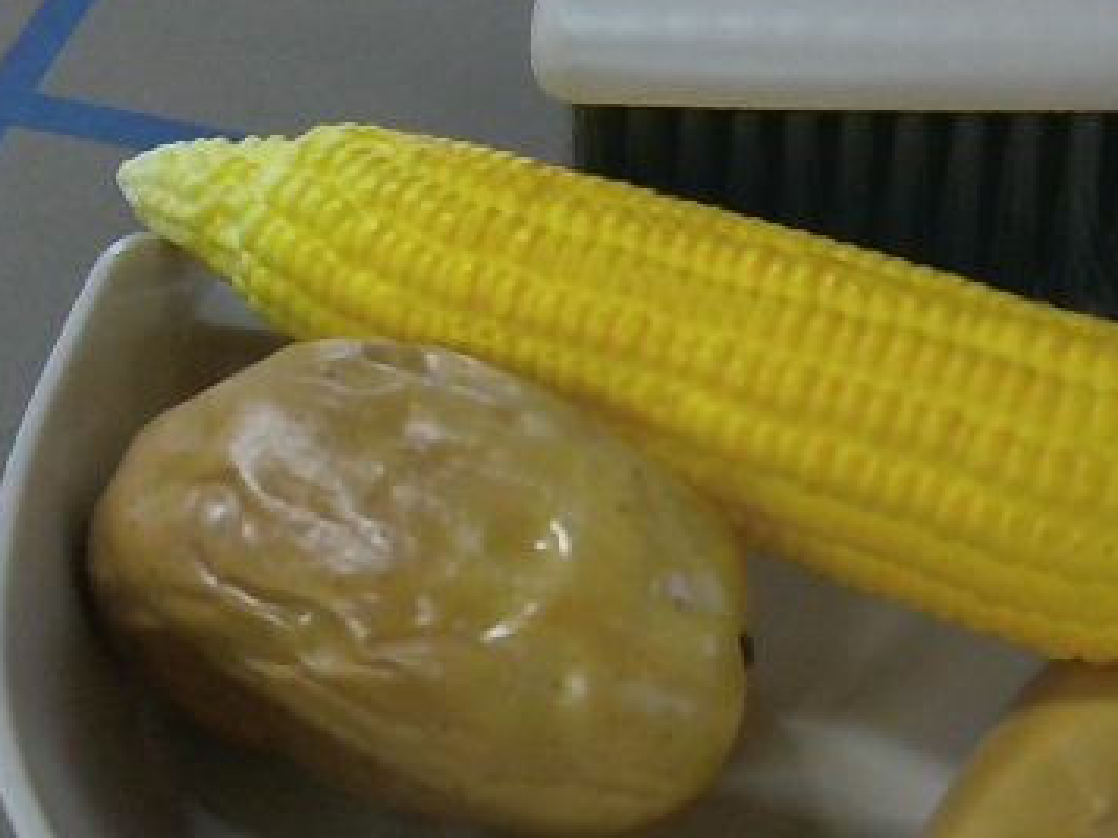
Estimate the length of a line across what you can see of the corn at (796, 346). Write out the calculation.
Physical size ≈ 3.8 cm
Edge pixels: (738, 513), (833, 243)
Size in pixels = sqrt((833 - 738)^2 + (513 - 243)^2) = 286 px
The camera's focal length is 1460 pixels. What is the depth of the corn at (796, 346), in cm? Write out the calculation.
Depth = focal length * physical size / size in pixels = 1460 * 3.8 / 286 = 19.4 cm
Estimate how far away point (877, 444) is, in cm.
18.5
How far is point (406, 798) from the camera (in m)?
0.179
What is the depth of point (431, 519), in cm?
17.2
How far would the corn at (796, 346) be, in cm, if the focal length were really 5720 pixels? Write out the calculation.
Depth = focal length * physical size / size in pixels = 5720 * 3.8 / 286 = 76.0 cm
